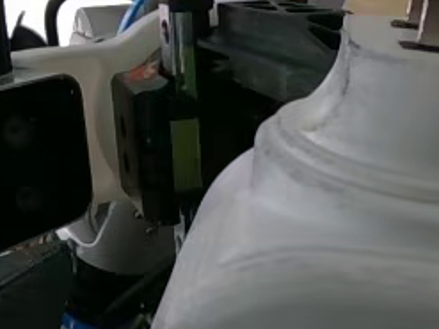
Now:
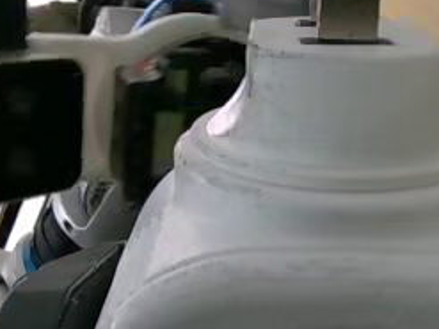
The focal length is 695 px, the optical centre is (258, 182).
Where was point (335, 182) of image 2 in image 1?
moved
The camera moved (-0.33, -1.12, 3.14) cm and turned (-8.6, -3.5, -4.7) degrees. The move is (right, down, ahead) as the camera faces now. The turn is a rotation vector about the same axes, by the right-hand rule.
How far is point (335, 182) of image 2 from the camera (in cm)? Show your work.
Same point in image 1: it moved, so can't triangulate
Depth by eye ≈ 7.0 cm
